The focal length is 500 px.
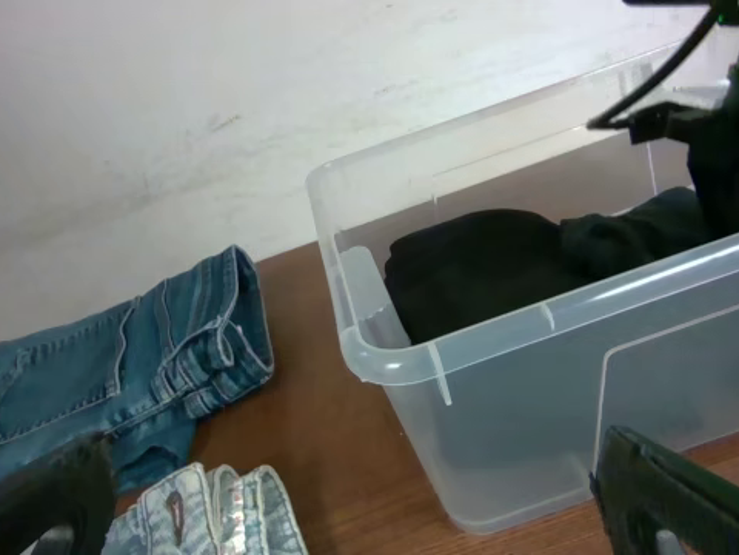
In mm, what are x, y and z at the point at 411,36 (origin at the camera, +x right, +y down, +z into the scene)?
(46, -265, 549)

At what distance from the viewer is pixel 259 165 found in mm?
585

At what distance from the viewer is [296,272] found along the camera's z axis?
0.578 meters

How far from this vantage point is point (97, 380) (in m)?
0.415

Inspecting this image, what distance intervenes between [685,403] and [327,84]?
0.468m

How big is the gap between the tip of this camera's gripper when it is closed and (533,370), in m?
0.121

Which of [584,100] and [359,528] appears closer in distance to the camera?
[359,528]

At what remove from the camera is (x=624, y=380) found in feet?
0.695

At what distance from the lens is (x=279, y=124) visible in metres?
0.568

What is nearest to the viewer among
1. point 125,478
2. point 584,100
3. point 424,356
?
point 424,356

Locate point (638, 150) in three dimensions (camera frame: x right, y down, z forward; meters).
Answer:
(0.238, -0.113, 0.444)

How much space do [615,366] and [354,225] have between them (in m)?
0.258

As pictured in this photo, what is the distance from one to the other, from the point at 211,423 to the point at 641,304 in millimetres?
323

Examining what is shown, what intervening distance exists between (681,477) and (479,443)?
5.86 inches

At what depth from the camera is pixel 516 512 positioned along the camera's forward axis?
0.251m

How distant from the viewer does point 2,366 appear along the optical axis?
487 millimetres

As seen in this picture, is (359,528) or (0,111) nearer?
(359,528)

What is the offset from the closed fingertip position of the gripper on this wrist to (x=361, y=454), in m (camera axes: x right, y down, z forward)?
(-0.003, 0.080, 0.228)

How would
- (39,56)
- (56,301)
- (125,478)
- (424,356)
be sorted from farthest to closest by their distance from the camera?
(56,301), (39,56), (125,478), (424,356)

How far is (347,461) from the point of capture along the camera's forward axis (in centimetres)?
32.2

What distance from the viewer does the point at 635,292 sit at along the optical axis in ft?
0.579

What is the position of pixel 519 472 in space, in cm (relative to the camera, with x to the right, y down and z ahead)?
(7.0, 9.1, 23.3)

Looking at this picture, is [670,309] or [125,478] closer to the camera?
[670,309]

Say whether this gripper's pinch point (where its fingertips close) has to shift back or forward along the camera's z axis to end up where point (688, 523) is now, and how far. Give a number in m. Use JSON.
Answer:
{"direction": "back", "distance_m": 0.025}

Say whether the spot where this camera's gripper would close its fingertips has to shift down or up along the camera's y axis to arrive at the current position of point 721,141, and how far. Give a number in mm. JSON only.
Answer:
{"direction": "up", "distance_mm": 111}

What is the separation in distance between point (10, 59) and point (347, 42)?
352mm

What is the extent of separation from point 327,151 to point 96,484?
53.6cm
